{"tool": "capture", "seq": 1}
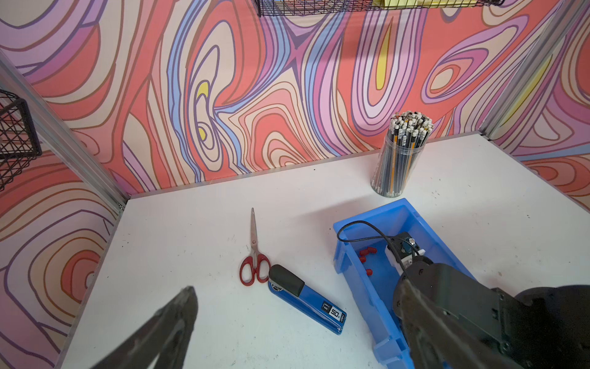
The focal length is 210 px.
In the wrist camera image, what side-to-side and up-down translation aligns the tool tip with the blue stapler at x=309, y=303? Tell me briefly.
Go 2.3 centimeters to the right and 23.6 centimeters down.
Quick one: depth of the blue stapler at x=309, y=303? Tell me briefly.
Its depth is about 34.2 centimeters.
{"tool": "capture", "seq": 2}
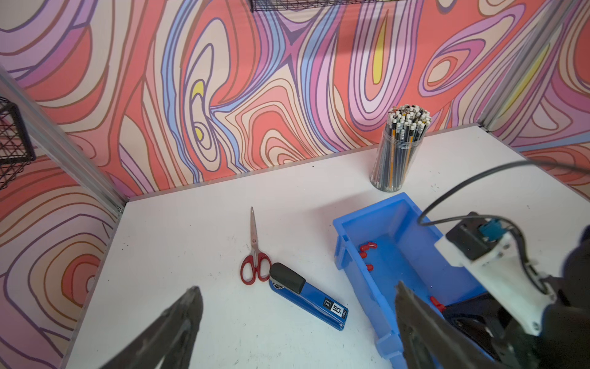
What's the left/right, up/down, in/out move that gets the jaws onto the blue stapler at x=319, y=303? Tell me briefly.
3.8 centimeters to the right, 23.5 centimeters down and 15.6 centimeters forward, relative to the hand.
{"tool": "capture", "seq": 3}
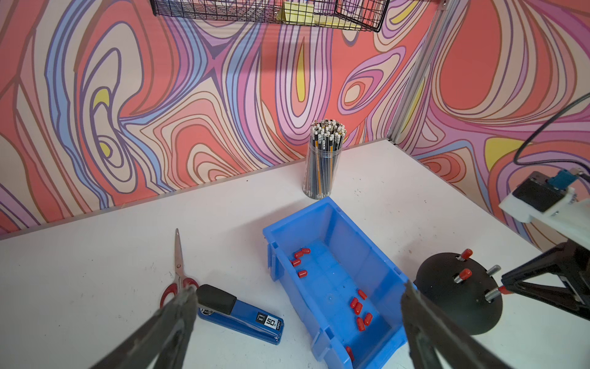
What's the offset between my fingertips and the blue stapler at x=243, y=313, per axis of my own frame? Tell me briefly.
8.3 centimeters to the left, 23.0 centimeters down and 13.8 centimeters forward.
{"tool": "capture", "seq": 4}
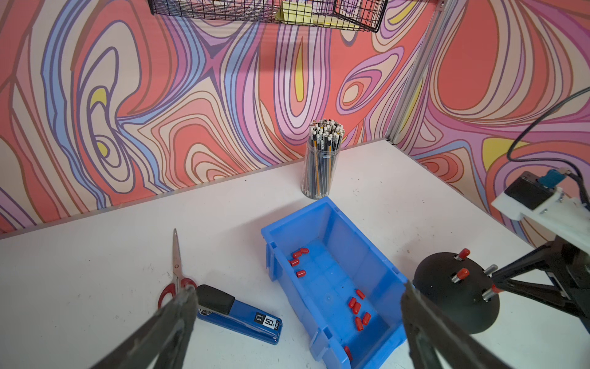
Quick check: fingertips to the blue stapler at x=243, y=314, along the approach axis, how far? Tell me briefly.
13.6 centimeters forward.
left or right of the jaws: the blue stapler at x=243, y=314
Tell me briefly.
Looks like left.
